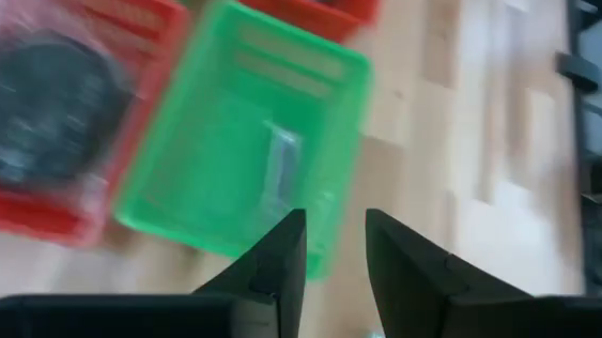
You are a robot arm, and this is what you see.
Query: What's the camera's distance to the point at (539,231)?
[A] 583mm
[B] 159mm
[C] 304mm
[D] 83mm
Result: [C] 304mm
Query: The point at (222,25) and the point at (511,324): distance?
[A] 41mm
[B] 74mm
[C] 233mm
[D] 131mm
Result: [C] 233mm
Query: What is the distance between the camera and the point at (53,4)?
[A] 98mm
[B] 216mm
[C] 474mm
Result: [B] 216mm
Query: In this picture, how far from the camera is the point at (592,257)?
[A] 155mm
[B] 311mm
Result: [B] 311mm
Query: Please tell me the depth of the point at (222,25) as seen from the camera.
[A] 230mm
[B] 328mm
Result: [A] 230mm
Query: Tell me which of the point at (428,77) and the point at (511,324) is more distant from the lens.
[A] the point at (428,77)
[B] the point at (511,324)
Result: [A] the point at (428,77)
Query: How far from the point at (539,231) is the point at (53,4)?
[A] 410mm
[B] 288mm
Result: [A] 410mm
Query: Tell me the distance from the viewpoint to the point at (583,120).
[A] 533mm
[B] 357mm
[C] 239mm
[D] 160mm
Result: [B] 357mm
